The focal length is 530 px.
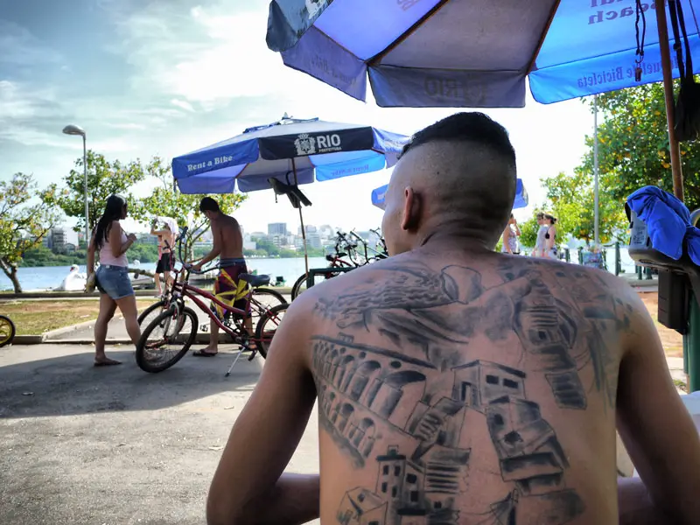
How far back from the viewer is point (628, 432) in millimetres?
1140

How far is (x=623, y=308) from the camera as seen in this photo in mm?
1105

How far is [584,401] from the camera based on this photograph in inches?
38.8

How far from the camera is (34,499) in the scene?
3.04 meters

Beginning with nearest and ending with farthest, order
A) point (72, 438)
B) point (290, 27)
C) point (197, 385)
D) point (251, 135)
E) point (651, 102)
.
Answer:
point (290, 27) → point (72, 438) → point (197, 385) → point (251, 135) → point (651, 102)

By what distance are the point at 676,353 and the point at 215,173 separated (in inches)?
306

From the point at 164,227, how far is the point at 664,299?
31.8ft

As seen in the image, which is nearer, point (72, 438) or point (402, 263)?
point (402, 263)

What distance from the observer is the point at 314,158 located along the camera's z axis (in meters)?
10.1

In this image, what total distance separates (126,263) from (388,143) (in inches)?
149

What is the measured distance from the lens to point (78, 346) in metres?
7.70

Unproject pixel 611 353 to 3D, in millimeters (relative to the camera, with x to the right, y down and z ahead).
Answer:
(522, 181, 1056)

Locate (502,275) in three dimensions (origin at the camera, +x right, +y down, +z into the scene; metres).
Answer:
(0.32, 0.03, 1.12)

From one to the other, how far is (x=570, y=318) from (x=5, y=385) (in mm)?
6185

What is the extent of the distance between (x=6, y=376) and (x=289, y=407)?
6171 mm

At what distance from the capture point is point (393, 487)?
0.92 meters

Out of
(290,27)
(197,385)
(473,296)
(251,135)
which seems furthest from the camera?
(251,135)

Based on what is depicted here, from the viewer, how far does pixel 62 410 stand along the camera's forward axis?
471 centimetres

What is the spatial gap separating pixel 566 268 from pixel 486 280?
206 mm

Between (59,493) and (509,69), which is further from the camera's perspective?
(509,69)

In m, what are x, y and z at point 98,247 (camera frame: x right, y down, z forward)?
(-3.00, -0.18, 6.29)

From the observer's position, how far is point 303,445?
3.87 metres
